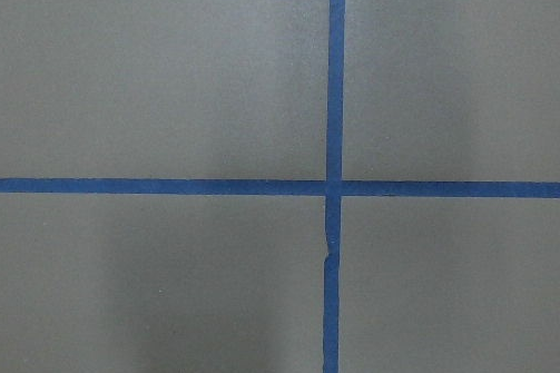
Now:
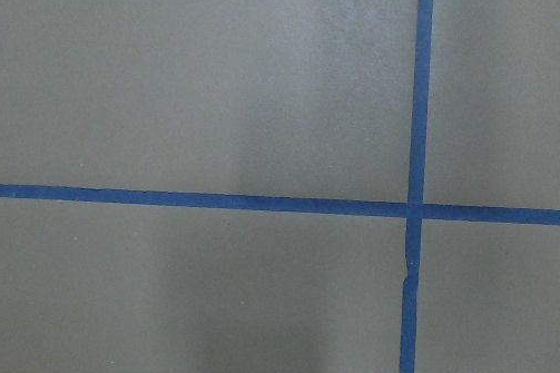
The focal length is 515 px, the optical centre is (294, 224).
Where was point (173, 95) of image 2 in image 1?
[79, 75]
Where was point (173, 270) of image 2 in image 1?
[86, 259]
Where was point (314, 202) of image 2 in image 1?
[231, 182]
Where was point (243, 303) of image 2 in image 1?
[161, 290]
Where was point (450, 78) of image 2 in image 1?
[365, 50]
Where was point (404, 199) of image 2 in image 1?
[322, 177]
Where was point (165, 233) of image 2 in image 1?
[76, 221]
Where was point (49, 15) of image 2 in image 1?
out of view
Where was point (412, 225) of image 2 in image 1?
[331, 203]
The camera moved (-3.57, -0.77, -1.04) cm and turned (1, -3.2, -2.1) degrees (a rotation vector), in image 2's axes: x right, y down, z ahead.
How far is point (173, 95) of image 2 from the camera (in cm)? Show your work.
In image 1: (79, 75)
Lens distortion: small
Corrected for the turn = (79, 75) rotated by (-1, 3.2, 2.1) degrees = (118, 81)
Disparity in x = 118 - 173 = -55 px
Pixels from centre = 118 - 294 = -176 px
Depth = (focal length * move right - pixels from centre * move ahead) / disparity = (515 * (-3.57) - (-176) * (-1.04)) / (-55) = (-1838.55 - 183.04) / (-55) = -2021.59 / (-55) = 36.8 cm
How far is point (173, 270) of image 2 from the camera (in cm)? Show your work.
In image 1: (86, 259)
Lens distortion: small
Corrected for the turn = (86, 259) rotated by (-1, 3.2, 2.1) degrees = (117, 260)
Disparity in x = 117 - 173 = -56 px
Pixels from centre = 117 - 294 = -177 px
Depth = (focal length * move right - pixels from centre * move ahead) / disparity = (515 * (-3.57) - (-177) * (-1.04)) / (-56) = (-1838.55 - 184.08) / (-56) = -2022.63 / (-56) = 36.1 cm
